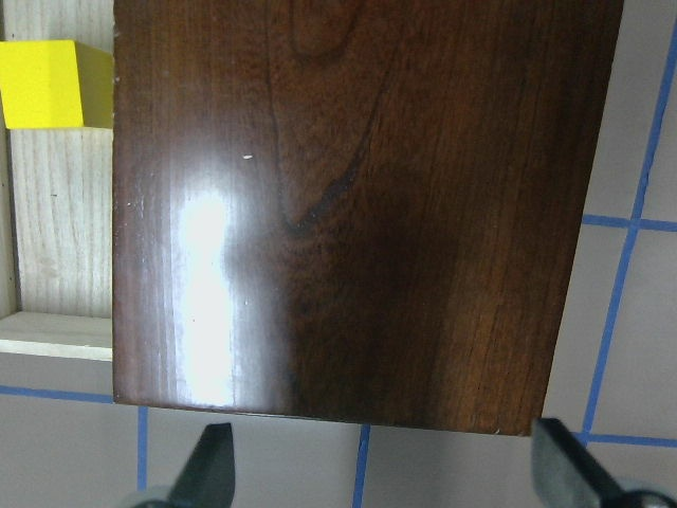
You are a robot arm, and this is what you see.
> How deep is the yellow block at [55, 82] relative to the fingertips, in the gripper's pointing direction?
Approx. 5.8 in
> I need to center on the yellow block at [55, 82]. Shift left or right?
Left
